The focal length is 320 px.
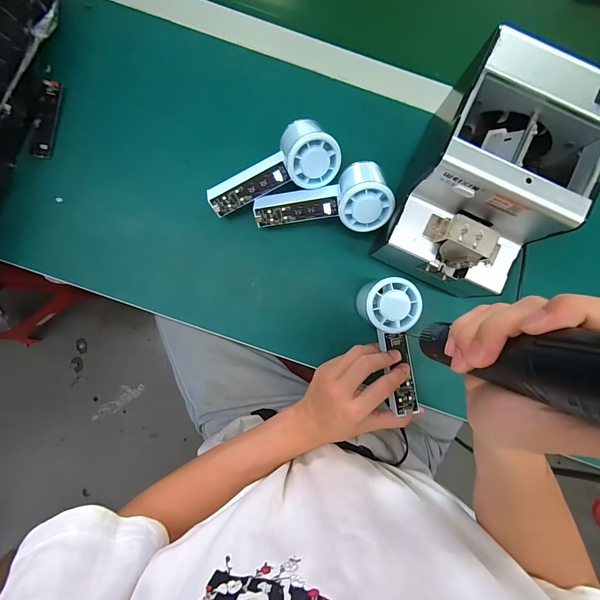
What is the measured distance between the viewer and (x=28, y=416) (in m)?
0.968

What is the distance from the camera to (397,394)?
353 mm

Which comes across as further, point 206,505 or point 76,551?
point 206,505

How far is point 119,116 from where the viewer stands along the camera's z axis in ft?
1.258

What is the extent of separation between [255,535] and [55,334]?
1.097 m

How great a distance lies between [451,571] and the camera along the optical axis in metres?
0.237

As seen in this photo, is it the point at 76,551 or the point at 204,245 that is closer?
the point at 76,551

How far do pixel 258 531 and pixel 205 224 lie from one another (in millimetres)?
318

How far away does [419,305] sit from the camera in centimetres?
33.0

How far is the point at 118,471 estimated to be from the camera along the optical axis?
1100mm

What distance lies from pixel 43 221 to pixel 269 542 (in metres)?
0.414

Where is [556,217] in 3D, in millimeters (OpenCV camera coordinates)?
(205, -66, 256)

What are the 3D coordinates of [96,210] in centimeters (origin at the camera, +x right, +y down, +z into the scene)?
(-24.3, -10.7, 38.3)

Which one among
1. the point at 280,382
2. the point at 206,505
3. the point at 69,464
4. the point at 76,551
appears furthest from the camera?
the point at 69,464

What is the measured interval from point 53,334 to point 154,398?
0.382 meters

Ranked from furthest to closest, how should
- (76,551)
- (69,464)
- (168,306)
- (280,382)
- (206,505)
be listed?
1. (69,464)
2. (280,382)
3. (168,306)
4. (206,505)
5. (76,551)

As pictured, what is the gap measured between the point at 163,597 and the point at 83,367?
1.078 m

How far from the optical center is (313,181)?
35.4 centimetres

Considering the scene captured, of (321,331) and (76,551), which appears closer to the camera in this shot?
(76,551)

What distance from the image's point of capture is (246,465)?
35.5 centimetres

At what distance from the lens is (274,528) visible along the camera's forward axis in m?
0.261

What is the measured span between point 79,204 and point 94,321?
86.3 centimetres

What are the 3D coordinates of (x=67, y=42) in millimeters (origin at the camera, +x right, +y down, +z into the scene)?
(-279, -310, 385)
